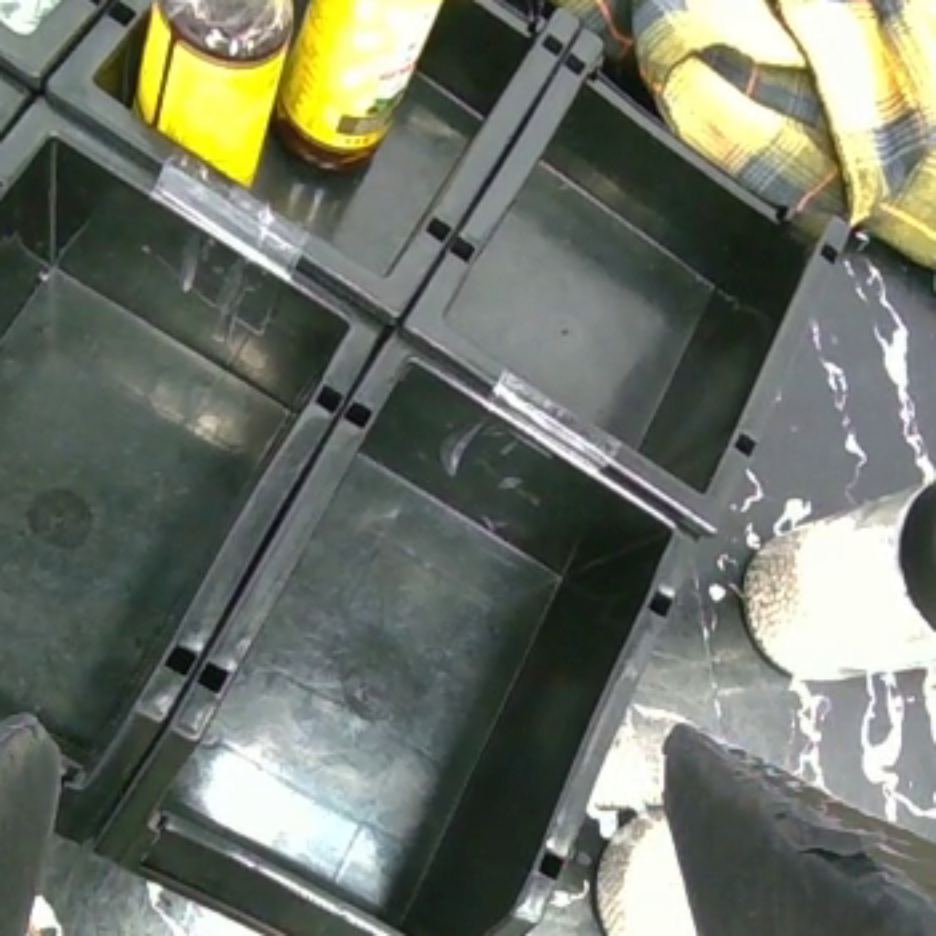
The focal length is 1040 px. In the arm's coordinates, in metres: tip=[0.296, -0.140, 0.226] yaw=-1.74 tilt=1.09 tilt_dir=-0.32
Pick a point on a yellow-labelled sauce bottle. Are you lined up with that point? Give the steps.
Yellow-labelled sauce bottle: at (372, 12)
Going straight down, the gripper lands at: (187, 794)
Offset right in the image ≈ 0.034 m
Offset up in the image ≈ 0.242 m
Image right, in the arm's axes = (cos(yaw), sin(yaw)) = (cos(-1.74), sin(-1.74)) = (-0.168, -0.986)
Image up, in the arm's axes = (-sin(yaw), cos(yaw)) = (0.986, -0.168)
Move = offset right × image right + offset up × image up = 0.034 × (-0.168, -0.986) + 0.242 × (0.986, -0.168) = (0.233, -0.074) m
Target = tip + move = (0.296, -0.140) + (0.233, -0.074) = (0.529, -0.214) m
Length of the move = √(0.233² + (-0.074)²) = 0.244 m
Lined up (within 0.02 m)? 0.244 ≥ 0.02, so no
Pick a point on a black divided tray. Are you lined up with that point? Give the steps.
Black divided tray: at (366, 780)
Going straight down, the gripper lands at: (187, 794)
Offset right in the image ≈ 0.062 m
Offset up in the image ≈ 0.006 m
Image right, in the arm's axes = (cos(yaw), sin(yaw)) = (cos(-1.74), sin(-1.74)) = (-0.168, -0.986)
Image up, in the arm's axes = (-sin(yaw), cos(yaw)) = (0.986, -0.168)
Move = offset right × image right + offset up × image up = 0.062 × (-0.168, -0.986) + 0.006 × (0.986, -0.168) = (-0.004, -0.062) m
Target = tip + move = (0.296, -0.140) + (-0.004, -0.062) = (0.292, -0.202) m
Length of the move = √((-0.004)² + (-0.062)²) = 0.062 m
Lined up (within 0.02 m)? 0.062 ≥ 0.02, so no
